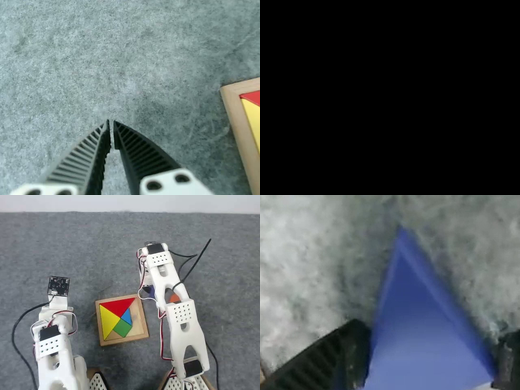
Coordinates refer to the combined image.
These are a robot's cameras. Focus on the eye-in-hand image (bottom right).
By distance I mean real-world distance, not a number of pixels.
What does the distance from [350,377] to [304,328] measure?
0.060 feet

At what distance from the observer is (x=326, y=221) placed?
9.7 cm

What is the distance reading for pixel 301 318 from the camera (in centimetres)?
11.5

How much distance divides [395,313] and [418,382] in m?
0.025

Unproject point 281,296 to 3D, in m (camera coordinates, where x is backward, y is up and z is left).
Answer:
(-0.110, -0.001, 0.028)

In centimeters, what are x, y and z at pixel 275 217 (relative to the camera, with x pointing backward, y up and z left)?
(-9.7, 1.7, 2.6)

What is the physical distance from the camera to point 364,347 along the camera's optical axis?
11.4 cm

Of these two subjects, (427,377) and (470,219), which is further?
(427,377)

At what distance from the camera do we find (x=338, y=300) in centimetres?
11.1

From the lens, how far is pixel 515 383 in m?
0.099

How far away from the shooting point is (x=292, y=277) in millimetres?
107

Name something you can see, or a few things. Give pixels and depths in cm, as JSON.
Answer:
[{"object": "dark blue triangle", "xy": [419, 327], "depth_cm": 10.8}]

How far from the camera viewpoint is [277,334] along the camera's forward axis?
11.8 cm

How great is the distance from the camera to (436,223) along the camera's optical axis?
3.82 inches

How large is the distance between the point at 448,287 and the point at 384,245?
0.065ft

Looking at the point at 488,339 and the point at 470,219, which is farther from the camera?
the point at 488,339

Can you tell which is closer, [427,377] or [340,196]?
[340,196]

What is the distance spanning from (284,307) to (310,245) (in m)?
0.021
